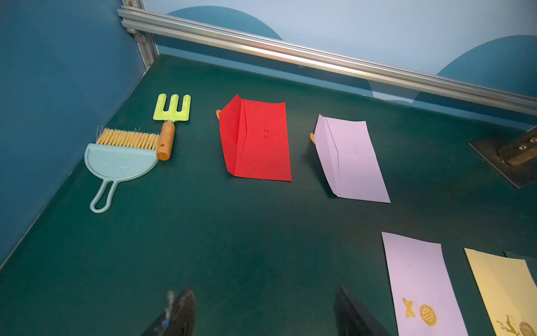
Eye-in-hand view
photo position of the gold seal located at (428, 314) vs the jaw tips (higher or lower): lower
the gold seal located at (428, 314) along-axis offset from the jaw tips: 4 inches
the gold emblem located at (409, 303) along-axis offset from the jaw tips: 4 inches
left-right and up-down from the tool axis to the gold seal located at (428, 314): right: 10 inches, down: 8 inches
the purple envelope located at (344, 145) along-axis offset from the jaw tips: 14 inches
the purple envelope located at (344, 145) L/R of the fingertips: right
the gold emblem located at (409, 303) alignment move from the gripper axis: right: 9 inches, down: 7 inches
